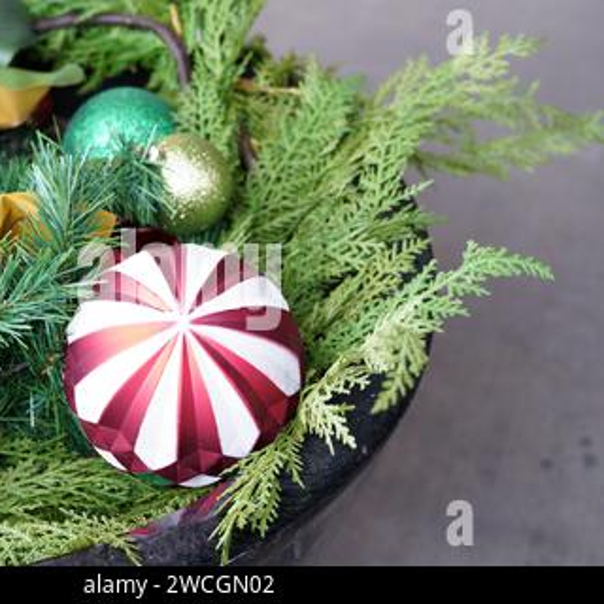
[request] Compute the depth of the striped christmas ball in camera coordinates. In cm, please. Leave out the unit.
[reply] 83.7
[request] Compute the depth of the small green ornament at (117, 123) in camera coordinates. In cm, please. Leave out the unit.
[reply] 98.6
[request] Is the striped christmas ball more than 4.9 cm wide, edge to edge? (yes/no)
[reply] yes
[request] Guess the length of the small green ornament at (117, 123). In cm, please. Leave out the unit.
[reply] 6.5
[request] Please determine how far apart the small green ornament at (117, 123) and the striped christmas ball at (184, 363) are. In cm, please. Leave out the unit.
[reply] 20.5
